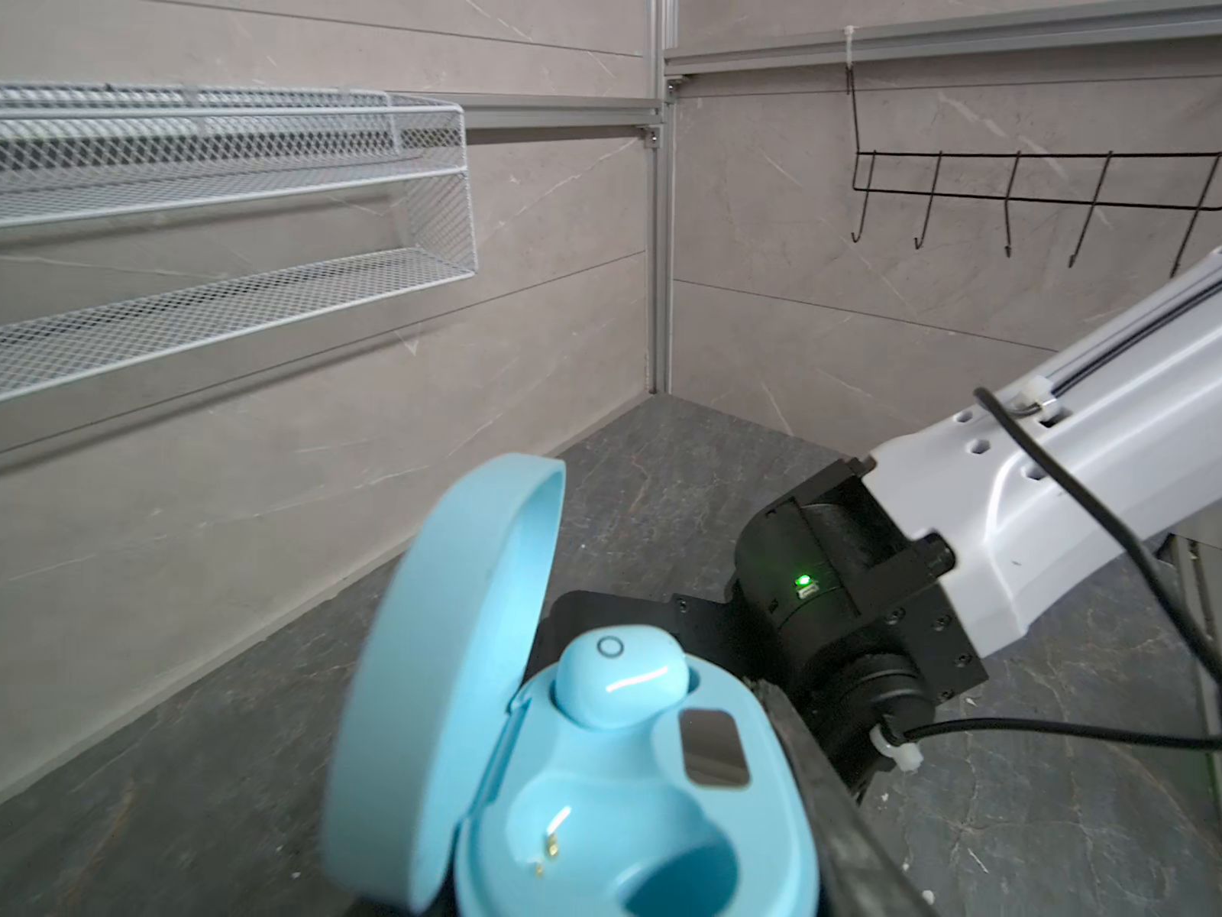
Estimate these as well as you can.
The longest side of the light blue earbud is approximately 21 mm.
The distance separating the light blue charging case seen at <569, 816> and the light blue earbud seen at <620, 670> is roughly 20 mm.
